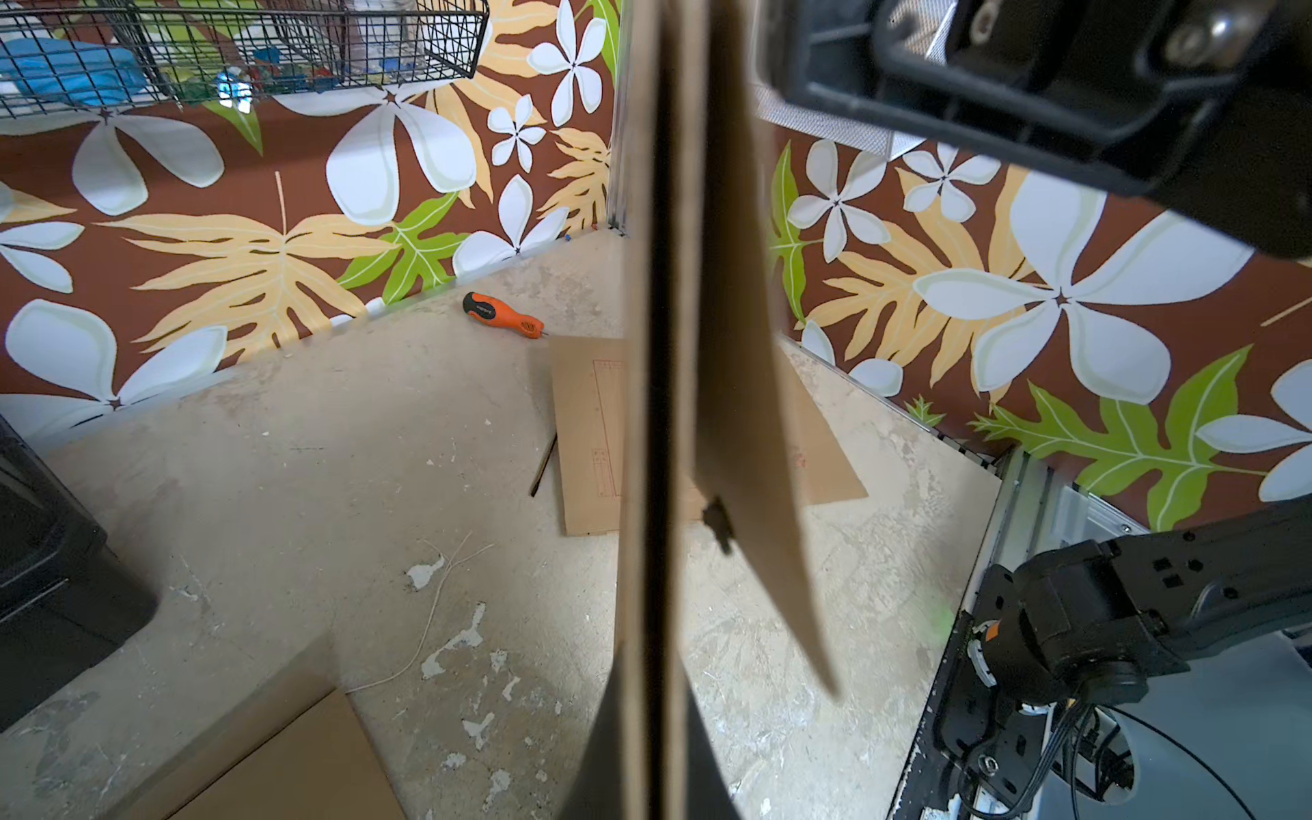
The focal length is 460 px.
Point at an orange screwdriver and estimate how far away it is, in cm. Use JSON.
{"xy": [485, 309], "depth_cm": 59.6}
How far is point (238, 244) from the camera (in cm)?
48.2
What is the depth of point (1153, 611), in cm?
28.8
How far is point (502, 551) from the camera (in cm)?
41.6
